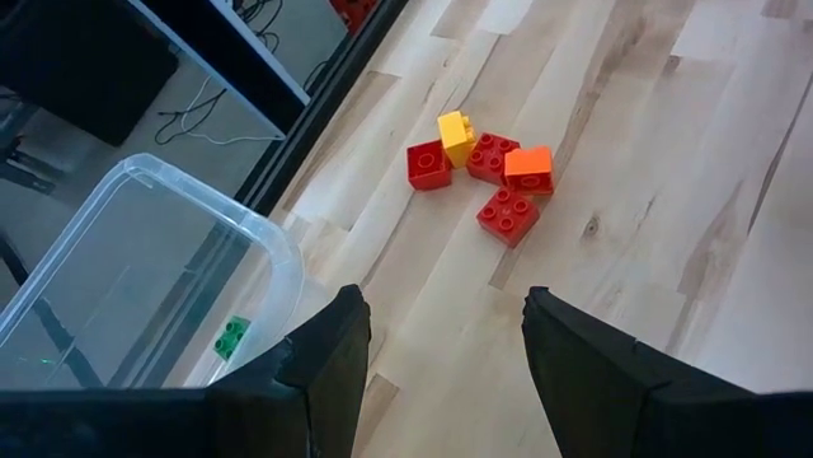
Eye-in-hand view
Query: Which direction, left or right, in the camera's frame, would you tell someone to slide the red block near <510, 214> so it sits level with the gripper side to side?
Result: Left.
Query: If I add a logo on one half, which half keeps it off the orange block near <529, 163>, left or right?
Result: Left.
